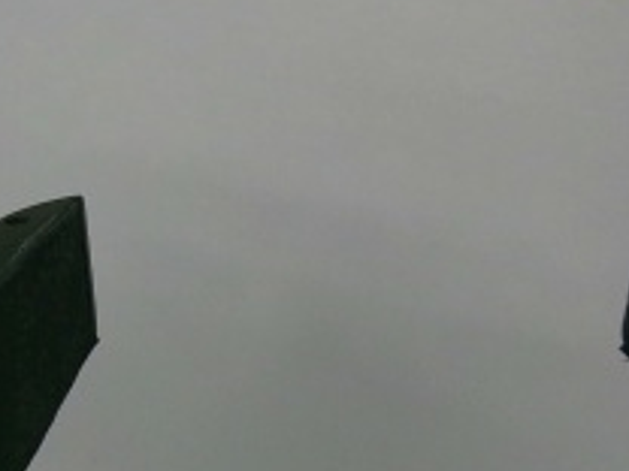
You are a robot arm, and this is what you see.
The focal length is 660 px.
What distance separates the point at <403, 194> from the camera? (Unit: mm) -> 219
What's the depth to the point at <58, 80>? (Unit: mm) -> 224
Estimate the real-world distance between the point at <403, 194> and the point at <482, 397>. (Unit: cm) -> 7.1
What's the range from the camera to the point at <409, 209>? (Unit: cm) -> 21.5
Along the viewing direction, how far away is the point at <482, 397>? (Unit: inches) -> 7.0
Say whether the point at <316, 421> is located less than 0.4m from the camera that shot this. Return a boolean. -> True
